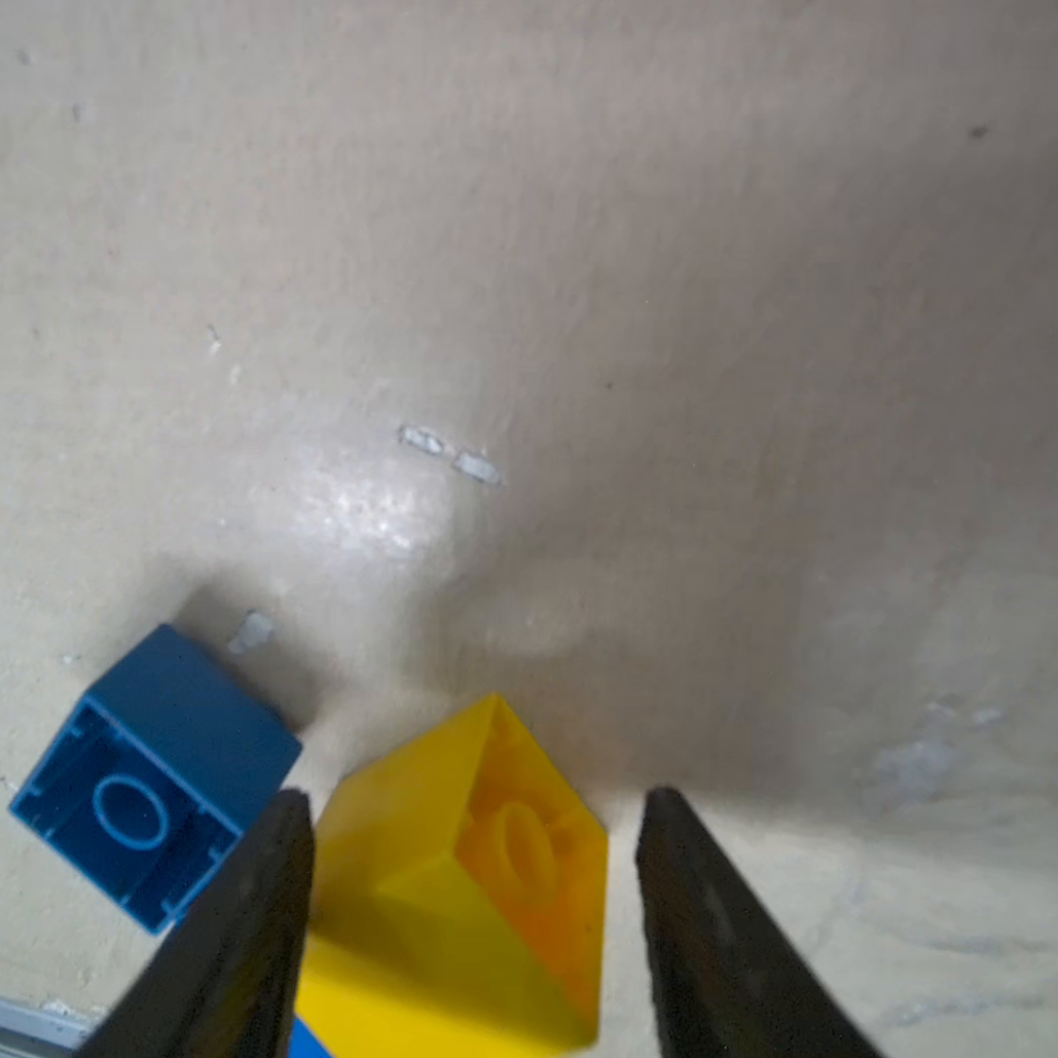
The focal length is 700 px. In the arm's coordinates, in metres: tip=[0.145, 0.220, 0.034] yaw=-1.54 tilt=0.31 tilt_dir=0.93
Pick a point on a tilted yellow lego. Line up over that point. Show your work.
Tilted yellow lego: at (464, 891)
Spot straight below the gripper: (470, 839)
Error right in the picture ≈ 0.001 m
Error up in the picture ≈ 0.001 m
Picture right, in the arm's axes = (cos(yaw), sin(yaw)) = (cos(-1.54), sin(-1.54)) = (0.031, -1.000)
Picture up, in the arm's axes = (-sin(yaw), cos(yaw)) = (1.000, 0.031)
Move = error right × picture right + error up × picture up = 0.001 × (0.031, -1.000) + 0.001 × (1.000, 0.031) = (0.001, -0.001) m
Goal = tip + move = (0.145, 0.220) + (0.001, -0.001) = (0.146, 0.219) m
Distance to move = √(0.001² + (-0.001)²) = 0.001 m
Lined up before the move (within 0.02 m)? 0.001 < 0.02, so yes
